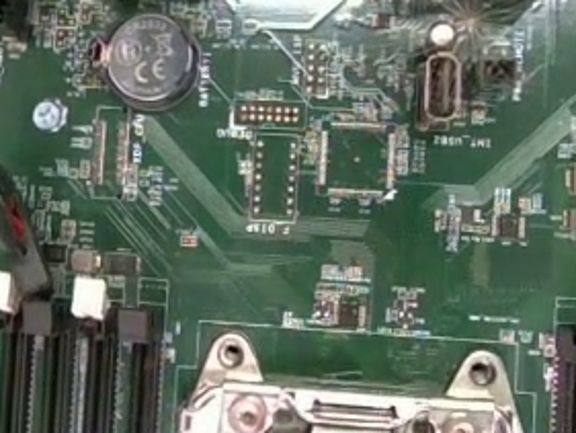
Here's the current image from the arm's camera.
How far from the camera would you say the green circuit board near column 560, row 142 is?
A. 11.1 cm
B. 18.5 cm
B

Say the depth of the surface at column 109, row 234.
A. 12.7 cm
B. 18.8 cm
B

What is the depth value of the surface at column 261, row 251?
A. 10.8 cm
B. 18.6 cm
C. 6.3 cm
B

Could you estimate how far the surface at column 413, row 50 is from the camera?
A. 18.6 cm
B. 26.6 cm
A

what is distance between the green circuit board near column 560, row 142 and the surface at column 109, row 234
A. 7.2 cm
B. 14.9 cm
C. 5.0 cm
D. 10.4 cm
D

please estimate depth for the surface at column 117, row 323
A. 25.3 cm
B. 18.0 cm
B

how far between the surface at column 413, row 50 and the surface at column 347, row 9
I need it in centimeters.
1.8 cm.

